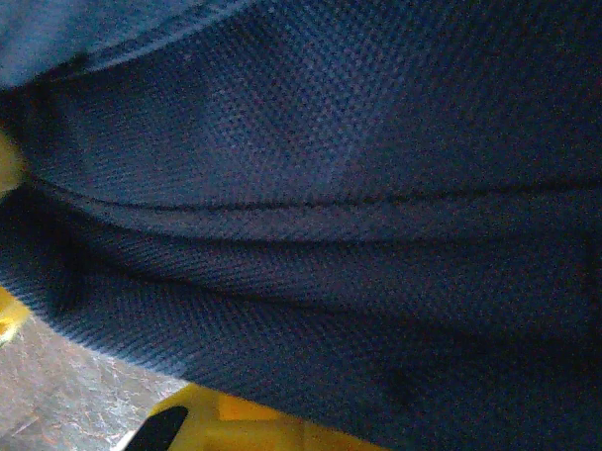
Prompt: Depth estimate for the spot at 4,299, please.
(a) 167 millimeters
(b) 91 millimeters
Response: (b) 91 millimeters

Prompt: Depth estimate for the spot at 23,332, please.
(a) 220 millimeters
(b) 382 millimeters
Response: (a) 220 millimeters

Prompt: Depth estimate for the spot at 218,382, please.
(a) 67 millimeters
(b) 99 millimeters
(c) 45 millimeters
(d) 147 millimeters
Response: (a) 67 millimeters

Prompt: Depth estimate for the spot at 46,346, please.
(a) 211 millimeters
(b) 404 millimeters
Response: (a) 211 millimeters

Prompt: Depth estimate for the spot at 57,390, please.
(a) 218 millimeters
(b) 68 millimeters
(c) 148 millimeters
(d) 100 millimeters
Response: (a) 218 millimeters

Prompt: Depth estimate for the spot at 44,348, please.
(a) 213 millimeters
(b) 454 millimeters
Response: (a) 213 millimeters

